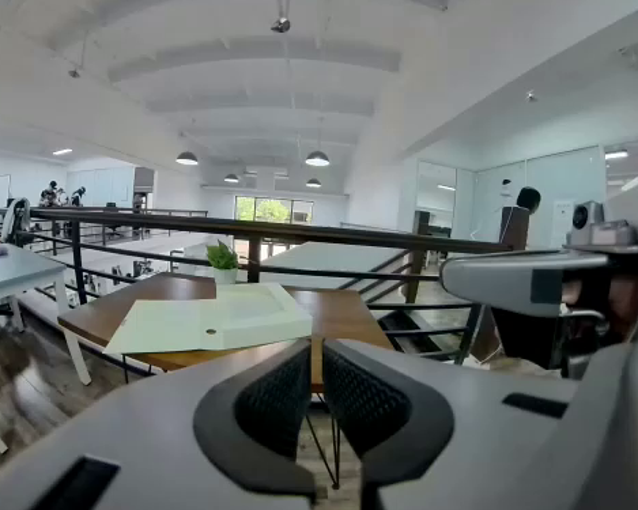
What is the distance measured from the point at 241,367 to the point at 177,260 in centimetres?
119.1

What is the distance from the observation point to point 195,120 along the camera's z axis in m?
3.843

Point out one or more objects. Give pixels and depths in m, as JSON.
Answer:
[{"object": "folder", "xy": [208, 316], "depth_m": 0.579}]

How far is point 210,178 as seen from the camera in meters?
5.561

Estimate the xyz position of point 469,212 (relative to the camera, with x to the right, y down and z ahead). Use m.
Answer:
(3.096, -0.833, 3.614)

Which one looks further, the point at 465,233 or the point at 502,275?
the point at 465,233

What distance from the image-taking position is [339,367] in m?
0.089

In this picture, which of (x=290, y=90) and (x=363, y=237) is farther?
(x=290, y=90)

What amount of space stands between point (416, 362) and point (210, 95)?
4.991 metres

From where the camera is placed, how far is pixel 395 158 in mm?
3418

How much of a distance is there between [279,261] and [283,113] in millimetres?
3521

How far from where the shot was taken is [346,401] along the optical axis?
0.271ft

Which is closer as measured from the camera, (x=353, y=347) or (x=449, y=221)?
(x=353, y=347)

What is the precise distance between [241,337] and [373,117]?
4.778 m

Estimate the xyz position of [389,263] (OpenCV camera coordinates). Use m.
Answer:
(0.925, 0.111, 2.613)

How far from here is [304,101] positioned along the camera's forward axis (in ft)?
11.557

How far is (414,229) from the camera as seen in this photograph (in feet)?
8.336

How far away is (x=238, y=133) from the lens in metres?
4.579
